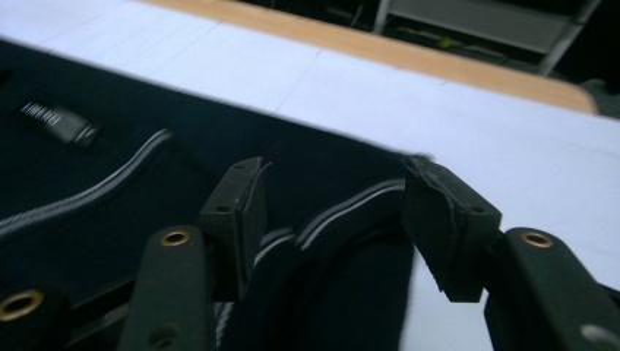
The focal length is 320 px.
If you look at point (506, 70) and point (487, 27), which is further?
point (487, 27)

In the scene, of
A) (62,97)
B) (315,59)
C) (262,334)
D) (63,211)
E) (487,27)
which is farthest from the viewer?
(487,27)

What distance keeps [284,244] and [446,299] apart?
9.0 cm

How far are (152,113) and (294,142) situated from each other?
4.33 inches

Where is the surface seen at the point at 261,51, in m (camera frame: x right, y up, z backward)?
(-0.048, 0.121, -0.311)

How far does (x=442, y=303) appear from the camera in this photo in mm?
164

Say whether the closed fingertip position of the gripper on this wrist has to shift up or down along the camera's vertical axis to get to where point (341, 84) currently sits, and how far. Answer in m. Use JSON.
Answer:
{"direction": "up", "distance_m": 0.088}

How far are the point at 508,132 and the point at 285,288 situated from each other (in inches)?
8.65

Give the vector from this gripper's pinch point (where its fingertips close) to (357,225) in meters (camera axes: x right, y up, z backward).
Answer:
(0.019, -0.023, -0.075)

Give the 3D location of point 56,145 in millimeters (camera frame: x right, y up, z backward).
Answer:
(-169, 20, -211)

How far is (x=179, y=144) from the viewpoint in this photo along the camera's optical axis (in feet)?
0.722

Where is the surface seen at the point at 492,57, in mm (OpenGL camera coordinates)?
(962, 618, -1663)

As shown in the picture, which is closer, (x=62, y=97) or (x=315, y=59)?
(x=62, y=97)

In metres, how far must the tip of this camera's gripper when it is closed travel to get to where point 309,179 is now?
0.098

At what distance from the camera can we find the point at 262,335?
0.139m

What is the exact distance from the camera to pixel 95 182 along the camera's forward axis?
193mm

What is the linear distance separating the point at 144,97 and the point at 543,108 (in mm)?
342

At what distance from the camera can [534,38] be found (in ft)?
4.291

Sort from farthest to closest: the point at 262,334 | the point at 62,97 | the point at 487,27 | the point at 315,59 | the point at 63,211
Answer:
the point at 487,27 → the point at 315,59 → the point at 62,97 → the point at 63,211 → the point at 262,334

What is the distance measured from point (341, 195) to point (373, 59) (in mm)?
216

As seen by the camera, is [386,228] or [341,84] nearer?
[386,228]

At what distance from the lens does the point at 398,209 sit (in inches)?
7.73

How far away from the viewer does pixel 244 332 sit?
0.454 feet

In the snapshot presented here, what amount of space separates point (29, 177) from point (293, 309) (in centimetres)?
17.9

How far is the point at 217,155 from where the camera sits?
0.712 feet

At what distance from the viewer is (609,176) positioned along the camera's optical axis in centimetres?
23.2

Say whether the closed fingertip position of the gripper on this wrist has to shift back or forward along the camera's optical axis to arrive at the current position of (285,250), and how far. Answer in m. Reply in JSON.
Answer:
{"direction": "forward", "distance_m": 0.061}
